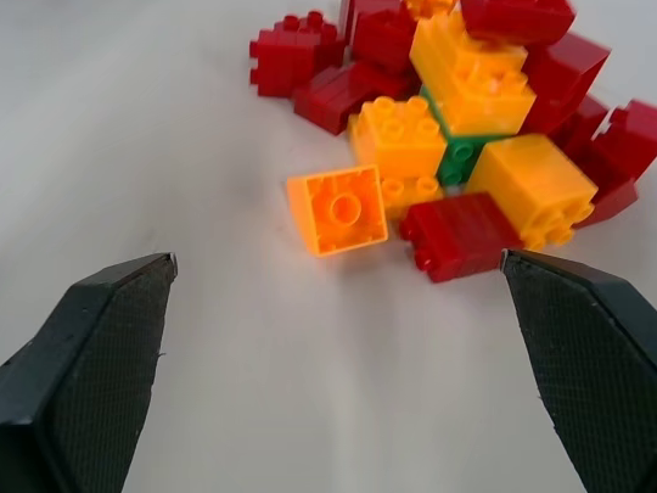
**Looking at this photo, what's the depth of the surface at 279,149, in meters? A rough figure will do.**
The depth is 0.24 meters.

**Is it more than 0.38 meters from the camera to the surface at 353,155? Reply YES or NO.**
NO.

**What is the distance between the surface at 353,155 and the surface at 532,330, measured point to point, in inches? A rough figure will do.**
It comes to 6 inches.

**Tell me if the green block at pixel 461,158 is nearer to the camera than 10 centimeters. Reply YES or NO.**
NO.

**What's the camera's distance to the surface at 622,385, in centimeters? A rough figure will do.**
Roughly 7 centimeters.

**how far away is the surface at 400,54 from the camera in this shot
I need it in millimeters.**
Maybe 239 millimeters.

